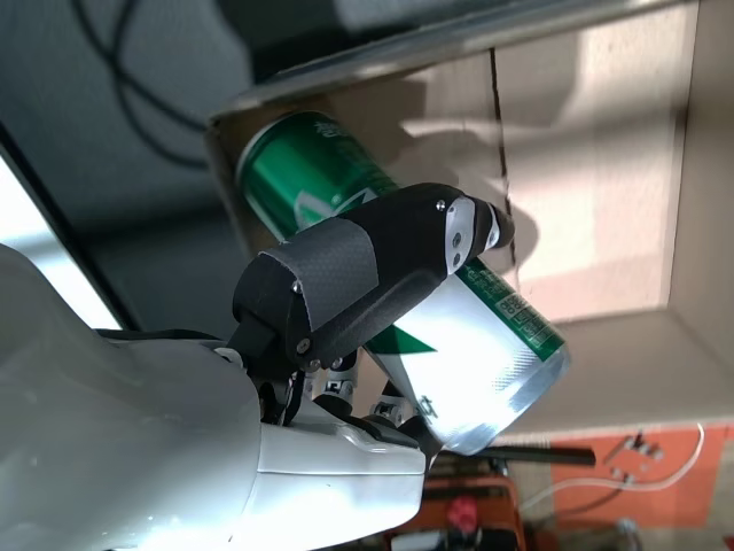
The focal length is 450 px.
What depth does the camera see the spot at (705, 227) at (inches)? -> 9.6
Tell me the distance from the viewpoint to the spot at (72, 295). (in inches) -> 14.0
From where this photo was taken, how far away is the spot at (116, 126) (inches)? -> 10.8
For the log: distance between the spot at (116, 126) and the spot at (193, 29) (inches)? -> 3.2
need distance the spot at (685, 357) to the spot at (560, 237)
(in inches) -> 3.9
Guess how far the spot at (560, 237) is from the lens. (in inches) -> 11.2
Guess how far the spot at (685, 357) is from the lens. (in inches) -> 10.3
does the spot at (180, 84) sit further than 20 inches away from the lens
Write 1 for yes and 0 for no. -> 0
